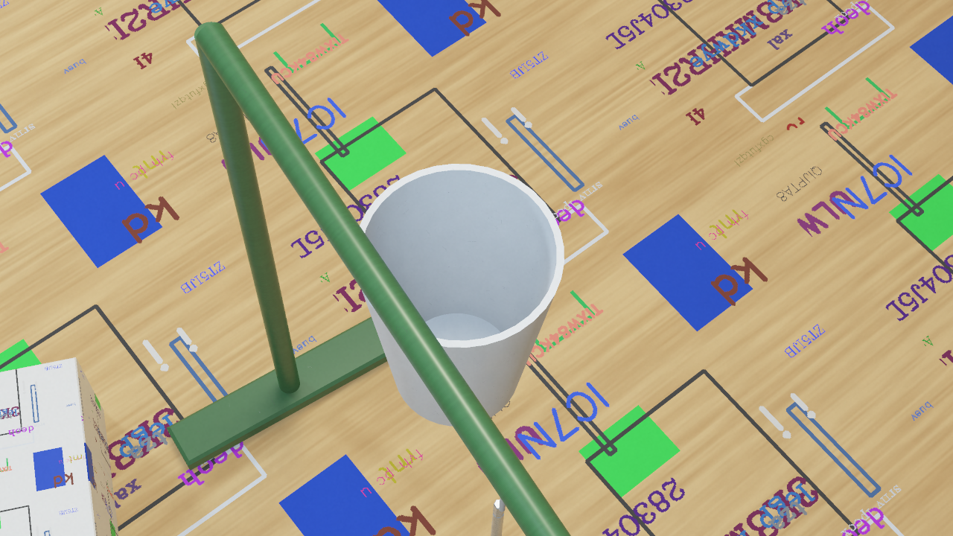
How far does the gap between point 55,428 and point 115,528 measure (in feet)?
0.270

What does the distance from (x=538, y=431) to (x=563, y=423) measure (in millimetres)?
17

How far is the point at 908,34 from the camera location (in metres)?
1.088

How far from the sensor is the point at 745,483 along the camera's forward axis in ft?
3.005

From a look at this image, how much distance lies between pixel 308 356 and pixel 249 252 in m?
0.184

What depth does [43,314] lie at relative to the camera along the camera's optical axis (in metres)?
0.962

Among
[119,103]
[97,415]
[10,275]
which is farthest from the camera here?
[119,103]

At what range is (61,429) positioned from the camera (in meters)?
0.837

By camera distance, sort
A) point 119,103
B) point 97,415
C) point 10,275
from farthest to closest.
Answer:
point 119,103, point 10,275, point 97,415

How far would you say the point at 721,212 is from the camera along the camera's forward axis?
1.011m

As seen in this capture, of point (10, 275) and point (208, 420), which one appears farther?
point (10, 275)

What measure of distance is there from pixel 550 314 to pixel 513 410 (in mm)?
74

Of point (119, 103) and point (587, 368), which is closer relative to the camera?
point (587, 368)

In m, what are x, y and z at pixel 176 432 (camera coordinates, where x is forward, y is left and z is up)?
(0.912, 0.188, -0.103)

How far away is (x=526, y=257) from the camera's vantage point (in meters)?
0.618

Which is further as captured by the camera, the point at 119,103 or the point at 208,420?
the point at 119,103

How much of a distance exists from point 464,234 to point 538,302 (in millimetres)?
47

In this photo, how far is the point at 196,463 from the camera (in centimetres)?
90.7

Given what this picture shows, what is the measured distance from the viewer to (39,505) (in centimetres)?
81.4

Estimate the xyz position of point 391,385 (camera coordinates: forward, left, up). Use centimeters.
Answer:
(94.3, 5.5, -7.7)

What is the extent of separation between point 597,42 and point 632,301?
216 millimetres

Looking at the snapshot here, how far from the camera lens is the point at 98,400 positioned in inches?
36.05

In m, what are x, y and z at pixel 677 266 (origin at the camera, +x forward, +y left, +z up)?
(0.990, -0.137, 0.001)
